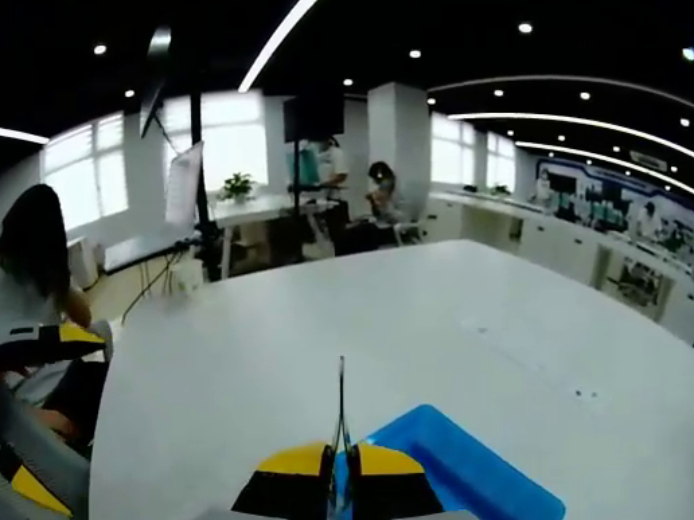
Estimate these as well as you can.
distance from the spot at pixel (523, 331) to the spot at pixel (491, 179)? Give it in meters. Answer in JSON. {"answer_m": 6.13}
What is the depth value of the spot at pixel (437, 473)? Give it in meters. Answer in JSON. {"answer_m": 0.19}
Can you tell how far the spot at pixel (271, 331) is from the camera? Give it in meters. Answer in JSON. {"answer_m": 0.44}
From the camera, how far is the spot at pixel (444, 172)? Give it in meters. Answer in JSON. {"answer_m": 5.10}
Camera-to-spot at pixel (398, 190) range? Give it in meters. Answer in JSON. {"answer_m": 2.28}
